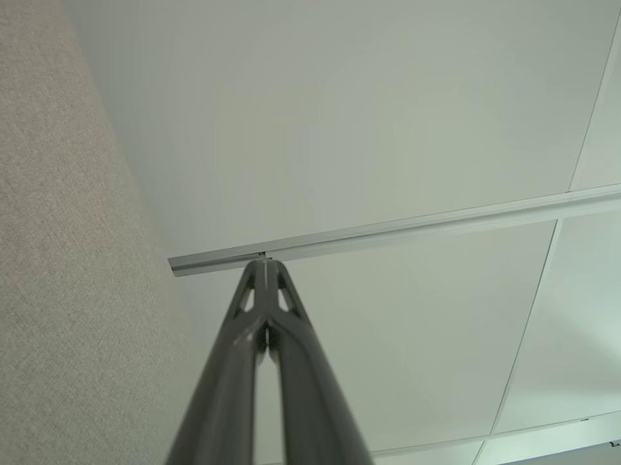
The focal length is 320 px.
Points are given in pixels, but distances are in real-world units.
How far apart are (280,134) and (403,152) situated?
271 mm

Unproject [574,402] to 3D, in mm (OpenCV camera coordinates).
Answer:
(1059, 686, 1311)

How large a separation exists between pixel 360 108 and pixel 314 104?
0.095 m

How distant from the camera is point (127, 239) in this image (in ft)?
1.050

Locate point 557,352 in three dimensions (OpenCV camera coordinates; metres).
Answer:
(0.868, 0.426, 1.166)

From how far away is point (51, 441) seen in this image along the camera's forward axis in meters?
0.166

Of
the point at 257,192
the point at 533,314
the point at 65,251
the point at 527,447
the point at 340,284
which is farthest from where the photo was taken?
the point at 527,447

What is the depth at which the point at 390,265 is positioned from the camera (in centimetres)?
88.3

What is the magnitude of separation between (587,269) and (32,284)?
4.165ft

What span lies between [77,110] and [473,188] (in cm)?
78.2

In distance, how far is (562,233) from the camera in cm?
90.0

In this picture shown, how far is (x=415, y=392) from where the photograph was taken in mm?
1191

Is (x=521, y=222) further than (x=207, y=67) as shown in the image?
Yes

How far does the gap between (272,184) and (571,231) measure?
80.9 centimetres

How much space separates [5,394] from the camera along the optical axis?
143 millimetres

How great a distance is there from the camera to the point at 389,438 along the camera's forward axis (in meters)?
1.328

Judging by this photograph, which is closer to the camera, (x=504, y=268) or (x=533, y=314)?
(x=504, y=268)

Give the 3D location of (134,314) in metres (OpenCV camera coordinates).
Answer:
(-0.176, 0.082, 0.297)

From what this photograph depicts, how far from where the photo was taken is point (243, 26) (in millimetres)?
569

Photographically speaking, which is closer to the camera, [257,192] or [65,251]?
[65,251]

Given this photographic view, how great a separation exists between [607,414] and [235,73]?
1876mm

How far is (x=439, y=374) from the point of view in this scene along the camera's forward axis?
3.774ft

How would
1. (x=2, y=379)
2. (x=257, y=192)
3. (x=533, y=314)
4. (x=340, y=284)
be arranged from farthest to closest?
1. (x=533, y=314)
2. (x=340, y=284)
3. (x=257, y=192)
4. (x=2, y=379)
